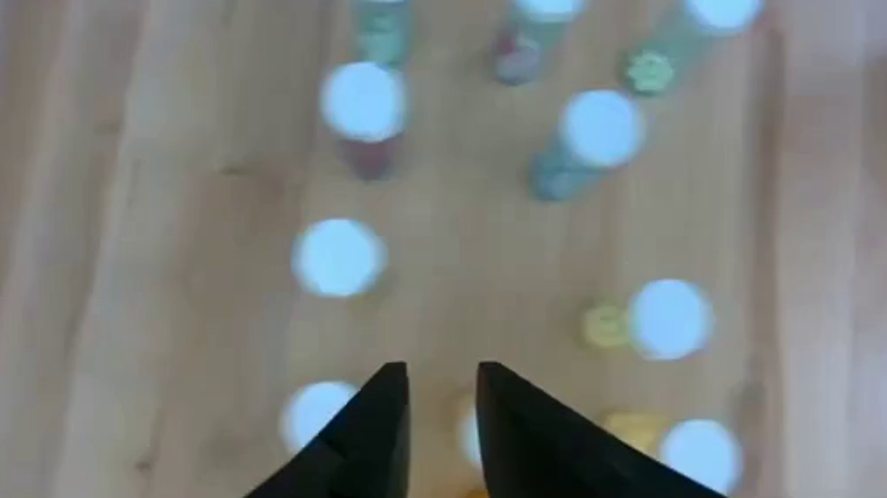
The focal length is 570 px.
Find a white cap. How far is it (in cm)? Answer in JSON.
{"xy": [365, 90], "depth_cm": 19.4}
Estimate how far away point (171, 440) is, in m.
0.284
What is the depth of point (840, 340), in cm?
29.5
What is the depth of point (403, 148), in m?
0.255
